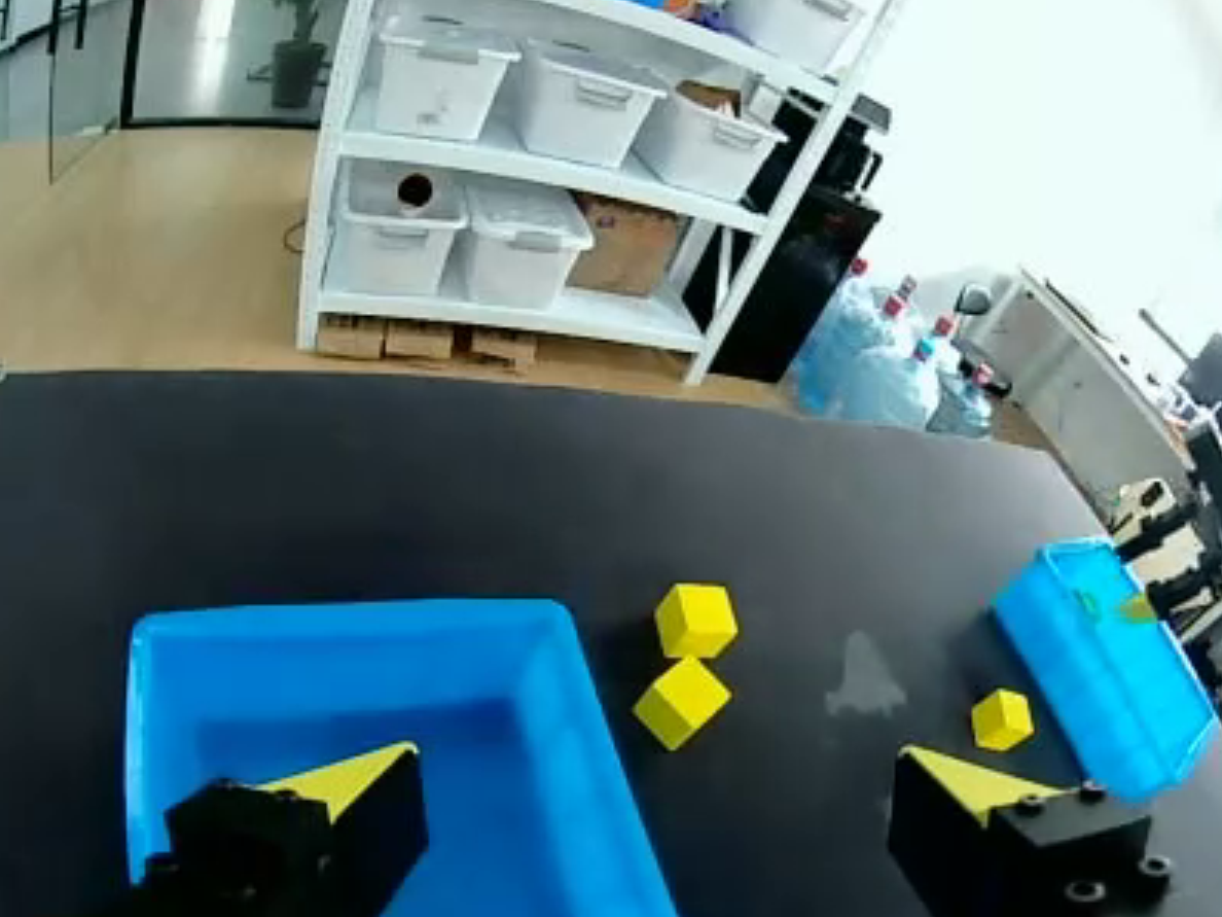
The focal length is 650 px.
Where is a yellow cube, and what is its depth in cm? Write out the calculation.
Location: (683, 693)
Opposite edges: (649, 729), (711, 674)
Apparent span = √((711 - 649)² + (729 - 674)²) = 83 px
Physical span ≈ 4.1 cm
Depth = focal length · physical span / apparent span = 650 · 4.1 / 83 = 32.1 cm
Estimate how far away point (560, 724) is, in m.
0.25
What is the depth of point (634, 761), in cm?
29.6
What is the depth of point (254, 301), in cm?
141.8
